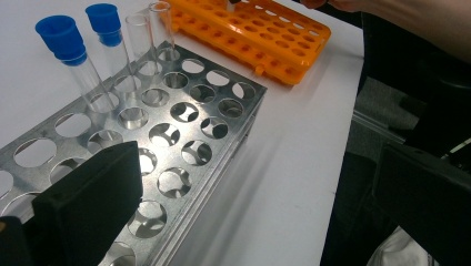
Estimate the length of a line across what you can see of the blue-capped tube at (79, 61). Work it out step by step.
True size ≈ 5.9 cm
Edge pixels: (49, 17), (113, 109)
Size in the image = √((113 − 49)² + (109 − 17)²) = 112 px
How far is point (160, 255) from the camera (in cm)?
11.4
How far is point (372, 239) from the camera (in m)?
0.336
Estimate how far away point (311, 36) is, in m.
0.326
